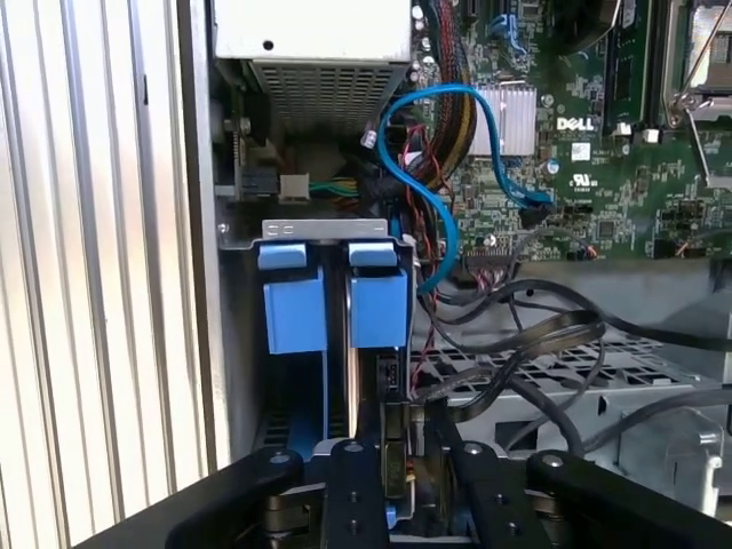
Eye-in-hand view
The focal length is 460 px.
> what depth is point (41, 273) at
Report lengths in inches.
11.7 inches
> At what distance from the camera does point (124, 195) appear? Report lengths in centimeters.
29.6 centimeters
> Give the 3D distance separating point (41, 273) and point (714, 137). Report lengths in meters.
0.469 meters
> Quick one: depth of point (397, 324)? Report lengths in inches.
6.6 inches
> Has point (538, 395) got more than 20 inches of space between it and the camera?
No
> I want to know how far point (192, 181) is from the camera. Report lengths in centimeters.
14.2 centimeters
